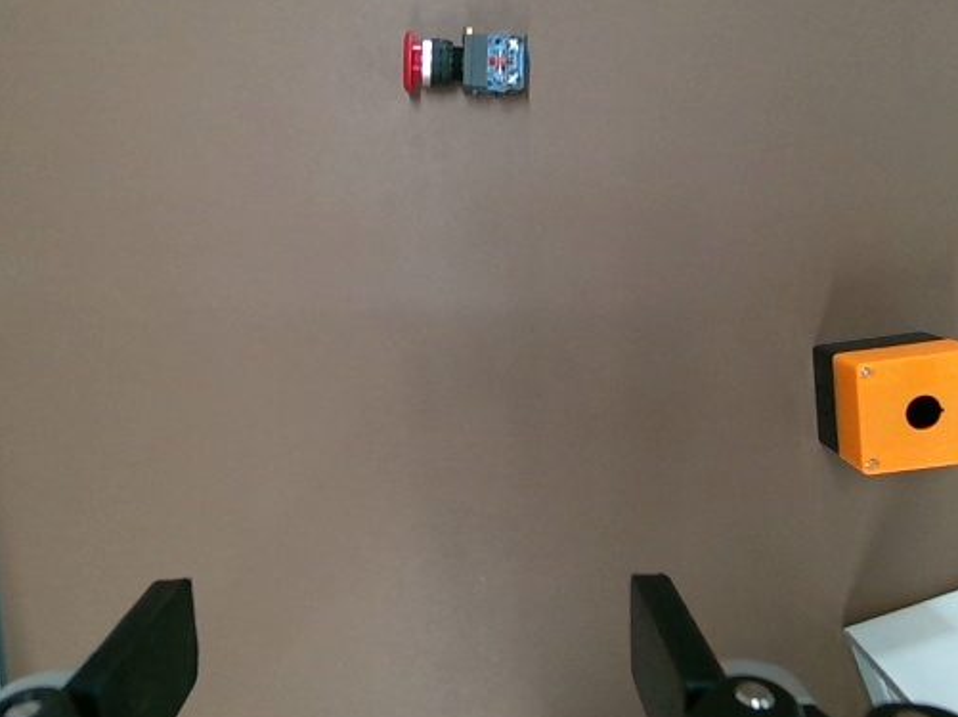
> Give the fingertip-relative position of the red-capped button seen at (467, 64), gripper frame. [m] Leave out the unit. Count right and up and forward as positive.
0.018, 0.183, 0.318
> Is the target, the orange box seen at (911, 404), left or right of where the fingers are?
right
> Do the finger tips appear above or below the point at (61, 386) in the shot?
below
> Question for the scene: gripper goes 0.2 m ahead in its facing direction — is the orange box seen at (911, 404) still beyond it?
yes
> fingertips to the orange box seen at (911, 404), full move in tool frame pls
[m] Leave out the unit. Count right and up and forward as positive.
0.295, -0.027, 0.292
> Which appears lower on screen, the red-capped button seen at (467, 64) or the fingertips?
the fingertips
